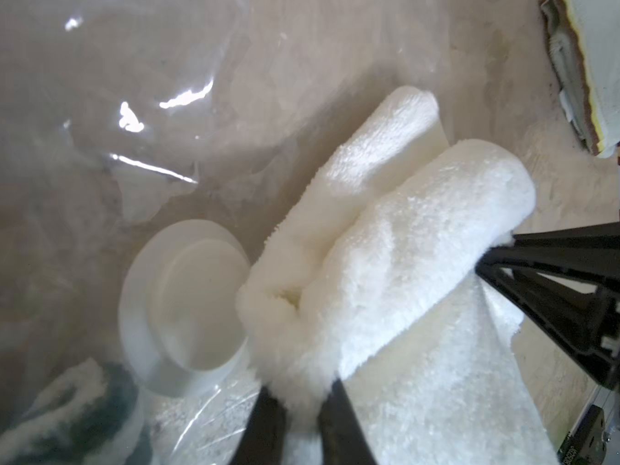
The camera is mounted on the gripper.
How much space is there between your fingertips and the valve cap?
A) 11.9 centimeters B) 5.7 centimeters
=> B
